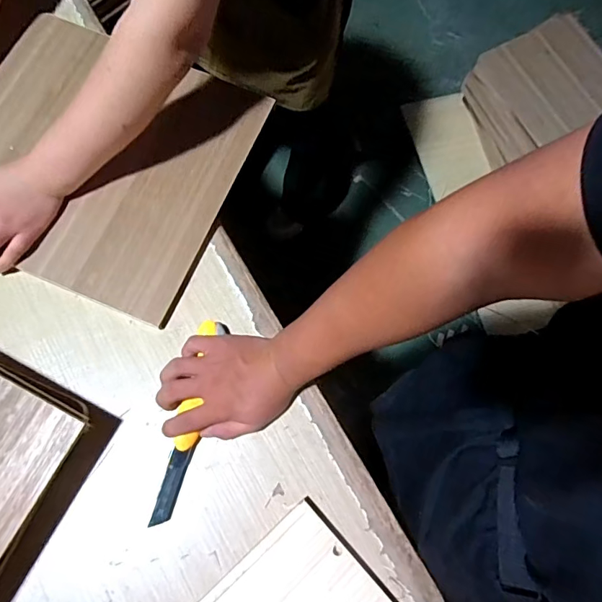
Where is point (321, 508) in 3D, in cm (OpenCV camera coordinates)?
(2.3, 23.0, 48.6)

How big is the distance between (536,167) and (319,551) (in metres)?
0.41

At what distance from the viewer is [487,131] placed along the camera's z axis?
1.49 meters

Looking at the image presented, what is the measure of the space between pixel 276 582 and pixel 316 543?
5.6cm

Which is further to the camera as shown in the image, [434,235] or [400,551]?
[400,551]

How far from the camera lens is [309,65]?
3.065ft

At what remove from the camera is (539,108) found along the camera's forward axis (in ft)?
4.66

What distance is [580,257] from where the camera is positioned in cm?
24.2

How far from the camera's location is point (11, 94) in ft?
1.97

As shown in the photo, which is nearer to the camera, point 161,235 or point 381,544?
point 381,544

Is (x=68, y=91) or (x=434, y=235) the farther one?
(x=68, y=91)

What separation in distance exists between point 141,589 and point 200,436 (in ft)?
0.54

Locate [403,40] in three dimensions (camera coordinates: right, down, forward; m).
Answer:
(0.412, -1.052, 1.894)

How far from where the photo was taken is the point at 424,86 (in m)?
1.86

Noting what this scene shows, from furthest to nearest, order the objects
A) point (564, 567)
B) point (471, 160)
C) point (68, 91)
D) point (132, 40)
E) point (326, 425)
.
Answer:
point (471, 160) > point (68, 91) > point (326, 425) > point (132, 40) > point (564, 567)

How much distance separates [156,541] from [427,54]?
6.657 feet

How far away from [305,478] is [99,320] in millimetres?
307

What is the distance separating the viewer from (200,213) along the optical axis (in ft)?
1.90

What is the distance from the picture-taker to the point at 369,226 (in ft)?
5.45

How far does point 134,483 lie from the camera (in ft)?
1.57

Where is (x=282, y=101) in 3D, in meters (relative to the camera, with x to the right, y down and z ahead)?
(-0.045, -0.456, 1.054)

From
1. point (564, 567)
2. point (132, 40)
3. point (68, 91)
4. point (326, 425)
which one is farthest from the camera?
point (68, 91)

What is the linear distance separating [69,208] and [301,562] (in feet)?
1.65
